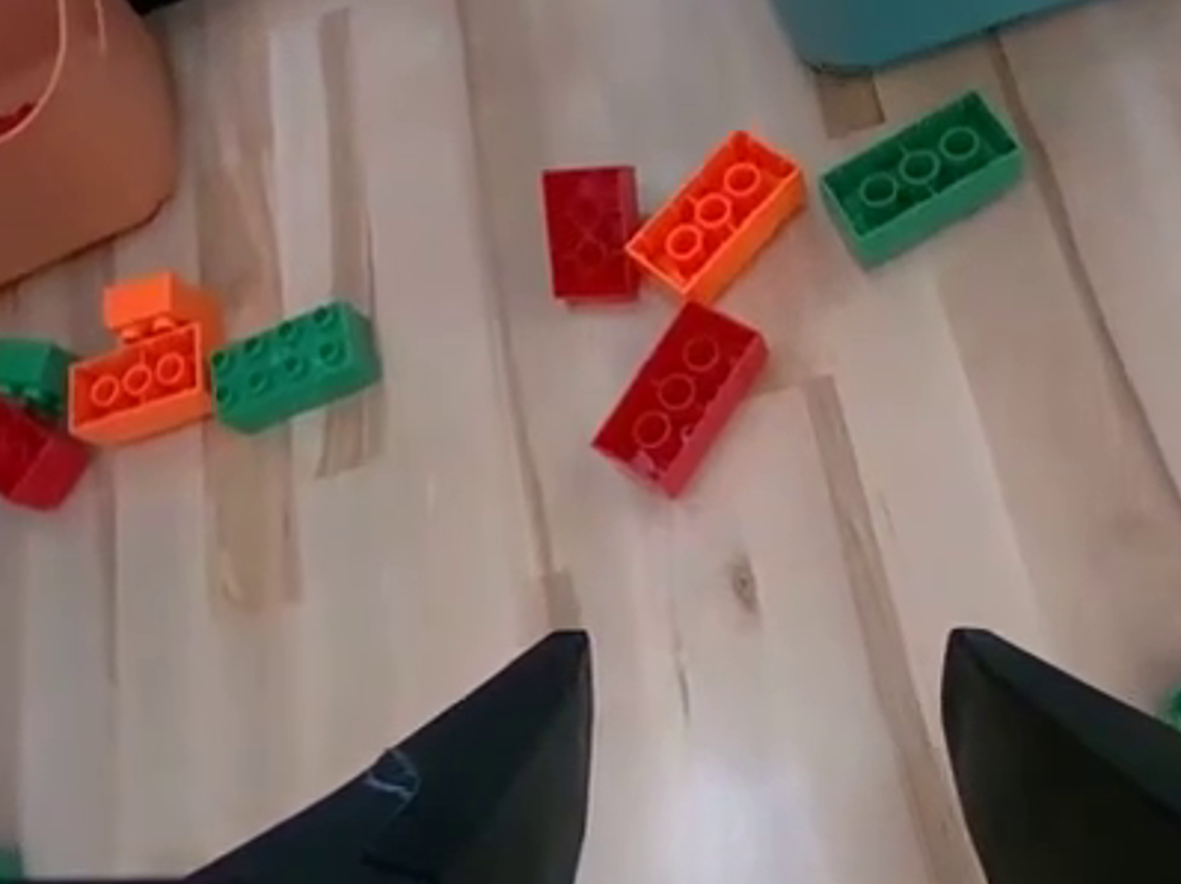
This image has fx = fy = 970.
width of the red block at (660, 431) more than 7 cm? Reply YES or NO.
NO
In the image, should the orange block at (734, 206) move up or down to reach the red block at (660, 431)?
down
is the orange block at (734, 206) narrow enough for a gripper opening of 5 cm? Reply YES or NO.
YES
